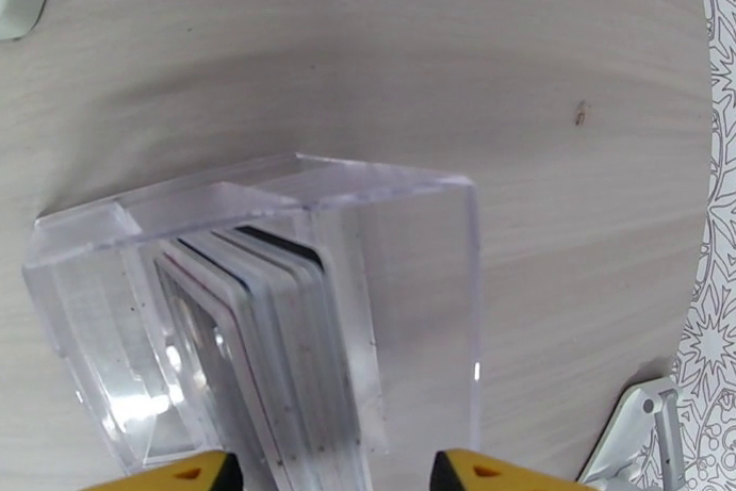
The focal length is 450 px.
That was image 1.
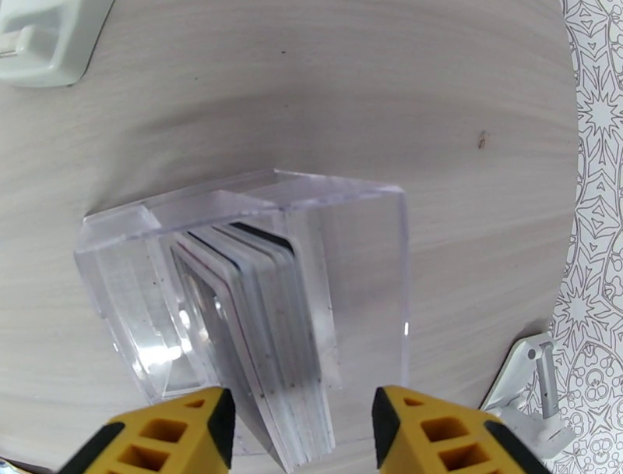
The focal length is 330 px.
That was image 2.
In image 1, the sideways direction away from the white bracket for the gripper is left.
